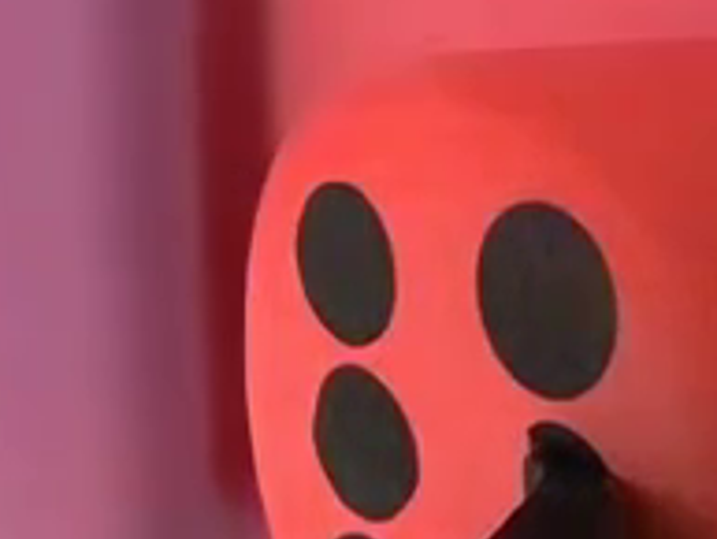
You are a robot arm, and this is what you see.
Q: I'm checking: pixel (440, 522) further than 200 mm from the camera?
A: No
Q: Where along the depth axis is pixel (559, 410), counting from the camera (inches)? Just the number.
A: 4.2
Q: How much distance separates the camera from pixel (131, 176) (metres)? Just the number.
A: 0.222
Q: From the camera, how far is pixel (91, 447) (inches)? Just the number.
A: 8.6
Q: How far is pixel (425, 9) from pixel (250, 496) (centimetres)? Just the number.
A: 9.6
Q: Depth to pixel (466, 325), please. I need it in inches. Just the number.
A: 4.5
